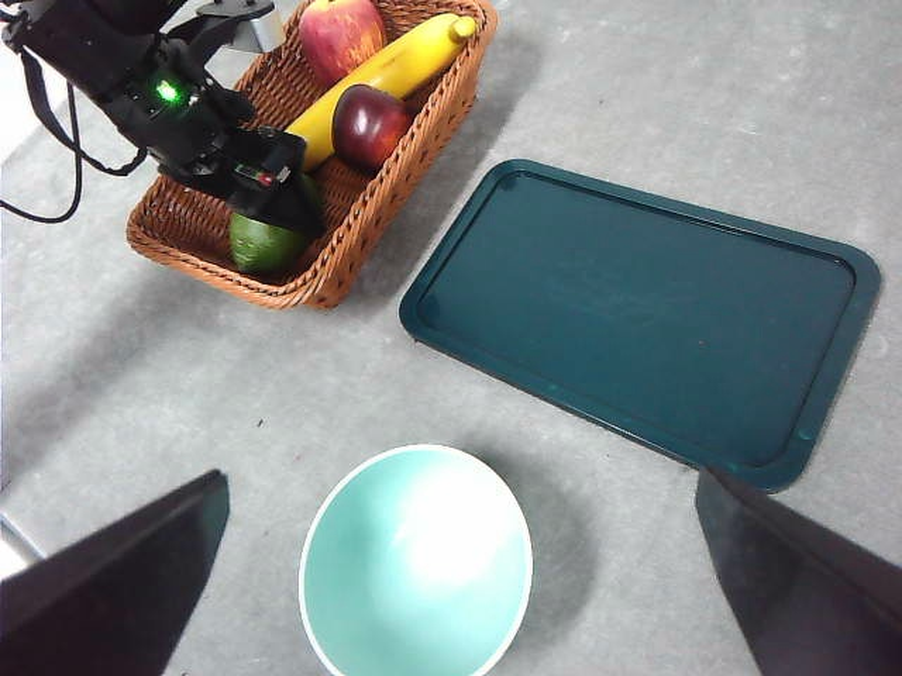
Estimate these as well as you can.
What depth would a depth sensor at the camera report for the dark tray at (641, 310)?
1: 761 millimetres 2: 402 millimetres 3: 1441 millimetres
2
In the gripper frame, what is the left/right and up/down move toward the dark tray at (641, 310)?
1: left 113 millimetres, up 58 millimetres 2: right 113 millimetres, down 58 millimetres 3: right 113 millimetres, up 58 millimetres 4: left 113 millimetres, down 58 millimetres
2
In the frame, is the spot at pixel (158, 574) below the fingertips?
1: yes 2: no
1
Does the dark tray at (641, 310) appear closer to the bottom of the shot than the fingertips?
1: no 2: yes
1
